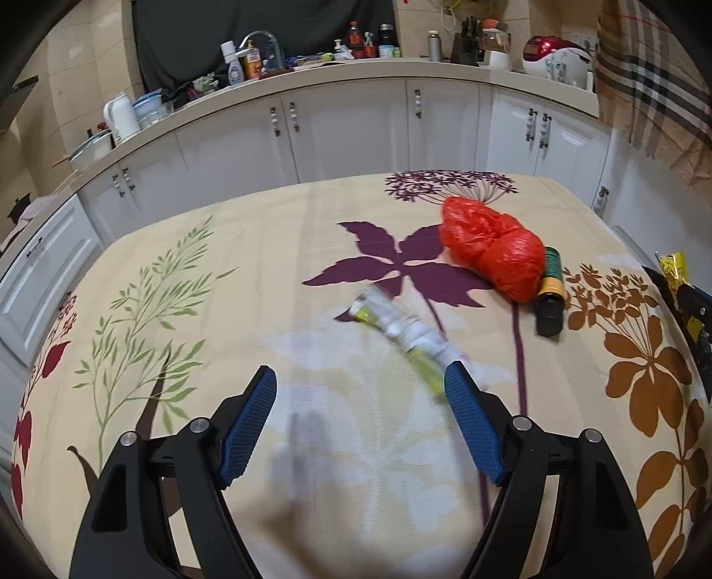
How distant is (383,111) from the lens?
825 mm

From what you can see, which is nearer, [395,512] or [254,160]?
[395,512]

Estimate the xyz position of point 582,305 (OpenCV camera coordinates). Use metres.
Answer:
(0.172, 0.005, 0.159)

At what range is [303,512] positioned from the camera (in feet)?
0.327

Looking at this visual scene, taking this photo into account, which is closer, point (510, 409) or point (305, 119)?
point (510, 409)

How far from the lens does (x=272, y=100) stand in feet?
2.427

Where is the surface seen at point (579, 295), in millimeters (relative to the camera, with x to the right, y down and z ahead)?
(175, -3, 166)

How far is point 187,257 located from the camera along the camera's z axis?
0.254 metres

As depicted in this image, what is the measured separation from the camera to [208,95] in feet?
3.322

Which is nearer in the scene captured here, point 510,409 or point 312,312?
point 510,409

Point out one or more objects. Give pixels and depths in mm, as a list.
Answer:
- green label [552,290]: 147 mm
- crumpled white-and-yellow wrapper [396,330]: 162 mm
- red plastic bag [490,254]: 165 mm

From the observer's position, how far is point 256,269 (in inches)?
8.79

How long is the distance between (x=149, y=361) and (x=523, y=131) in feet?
3.555

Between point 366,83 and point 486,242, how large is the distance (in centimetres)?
91.3

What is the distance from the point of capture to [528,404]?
123 millimetres

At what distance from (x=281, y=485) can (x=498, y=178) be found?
0.389 metres

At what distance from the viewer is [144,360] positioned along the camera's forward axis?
16.5cm

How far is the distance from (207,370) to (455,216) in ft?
0.692
